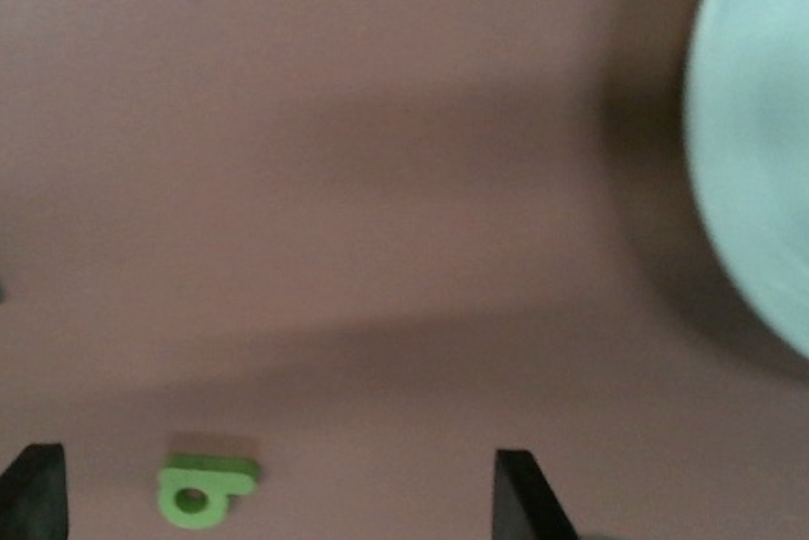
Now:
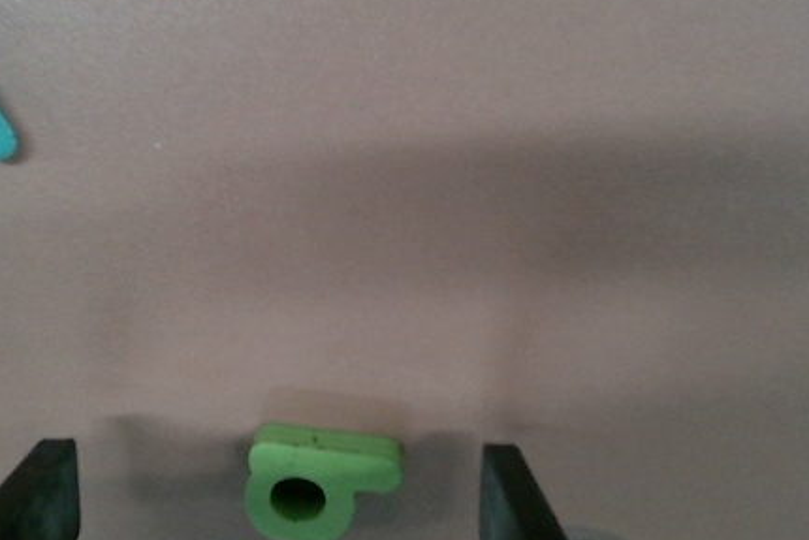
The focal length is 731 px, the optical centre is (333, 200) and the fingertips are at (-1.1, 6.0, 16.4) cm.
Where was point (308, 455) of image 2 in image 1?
[196, 474]
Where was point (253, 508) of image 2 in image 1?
[164, 507]
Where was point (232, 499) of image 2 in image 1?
[151, 500]
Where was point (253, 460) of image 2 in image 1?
[162, 478]
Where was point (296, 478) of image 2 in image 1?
[189, 488]
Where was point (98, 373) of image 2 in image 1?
[63, 428]
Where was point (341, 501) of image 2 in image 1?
[218, 500]
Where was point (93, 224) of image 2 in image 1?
[51, 339]
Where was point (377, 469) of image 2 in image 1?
[240, 480]
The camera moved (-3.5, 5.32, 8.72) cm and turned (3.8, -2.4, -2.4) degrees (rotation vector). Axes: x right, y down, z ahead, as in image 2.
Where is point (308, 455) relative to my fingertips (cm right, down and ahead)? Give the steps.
Same point in image 1: (196, 474)
Lens distortion: small
Without the rotation = (196, 474) rotated by (-3.8, 2.4, 2.4) degrees = (212, 523)
Disparity in x = 212 − 308 = -96 px
Pixels from centre = 212 − 333 = -121 px
Depth = (focal length × move right − pixels from centre × move ahead) ÷ disparity = (731 × (-3.5) − (-121) × 8.72) ÷ (-96) = (-2558.5 − (-1055.12)) ÷ (-96) = -1503.38 ÷ (-96) = 15.7 cm
Right of the camera = (x − centre x) × depth ÷ focal length = (308 − 333) × 15.7 ÷ 731 = -0.5 cm
Down from the camera = (y − centre y) × depth ÷ focal length = (455 − 200) × 15.7 ÷ 731 = 5.5 cm
Offset = (right, down, depth) − fingertips = (-0.5, 5.5, 15.7) − (-1.1, 6.0, 16.4) = (0.6, -0.5, -0.7) cm
Between the fingers? yes
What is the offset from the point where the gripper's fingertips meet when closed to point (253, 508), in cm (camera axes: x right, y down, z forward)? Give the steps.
Same point in image 1: (164, 507)
Lens distortion: small
Without the rotation = (164, 507) rotated by (-3.8, 2.4, 2.4) degrees = (177, 556)
Disparity in x = 177 − 253 = -76 px
Pixels from centre = 177 − 333 = -156 px
Depth = (focal length × move right − pixels from centre × move ahead) ÷ disparity = (731 × (-3.5) − (-156) × 8.72) ÷ (-76) = (-2558.5 − (-1360.32)) ÷ (-76) = -1198.18 ÷ (-76) = 15.8 cm
Right of the camera = (x − centre x) × depth ÷ focal length = (253 − 333) × 15.8 ÷ 731 = -1.7 cm
Down from the camera = (y − centre y) × depth ÷ focal length = (508 − 200) × 15.8 ÷ 731 = 6.7 cm
Offset = (right, down, depth) − fingertips = (-1.7, 6.7, 15.8) − (-1.1, 6.0, 16.4) = (-0.6, 0.7, -0.6) cm
Between the fingers? yes
